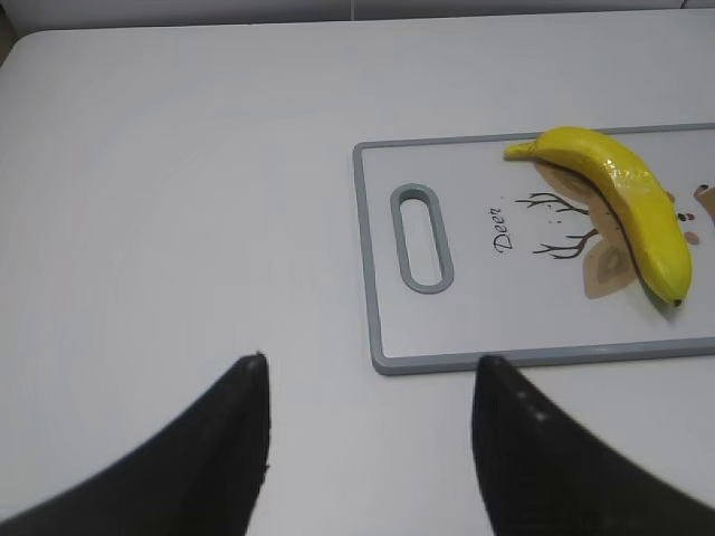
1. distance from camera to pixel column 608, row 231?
about 43.7 cm
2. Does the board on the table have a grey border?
Yes, the board has a grey border.
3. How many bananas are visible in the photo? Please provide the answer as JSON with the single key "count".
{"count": 1}
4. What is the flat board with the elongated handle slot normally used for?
It is normally used as a surface for cutting food.
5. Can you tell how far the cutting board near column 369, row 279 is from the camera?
about 41.4 cm
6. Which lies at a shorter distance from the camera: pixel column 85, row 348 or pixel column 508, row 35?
pixel column 85, row 348
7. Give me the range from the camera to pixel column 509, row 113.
about 53.8 cm
